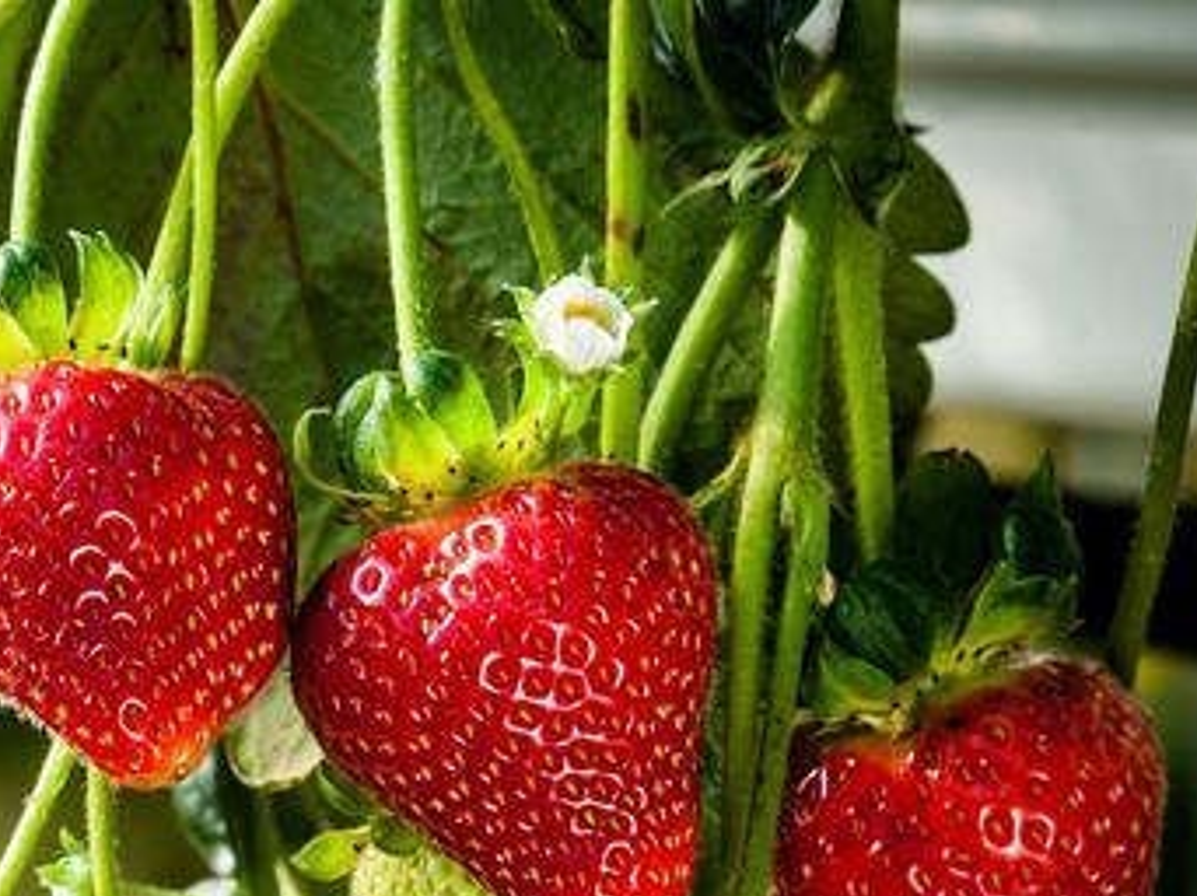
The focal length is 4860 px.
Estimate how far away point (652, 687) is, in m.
0.407
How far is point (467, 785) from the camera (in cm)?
41.6
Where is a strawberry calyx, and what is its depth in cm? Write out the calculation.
Position in the image: (460, 418)
Endpoints: (316, 488), (638, 313)
Apparent size = √((638 − 316)² + (488 − 313)²) = 366 px
Physical size ≈ 3.1 cm
Depth = focal length × physical size ÷ apparent size = 4860 × 3.1 ÷ 366 = 41.2 cm
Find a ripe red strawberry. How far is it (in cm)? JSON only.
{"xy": [530, 691], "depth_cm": 41.0}
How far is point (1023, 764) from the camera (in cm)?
43.0
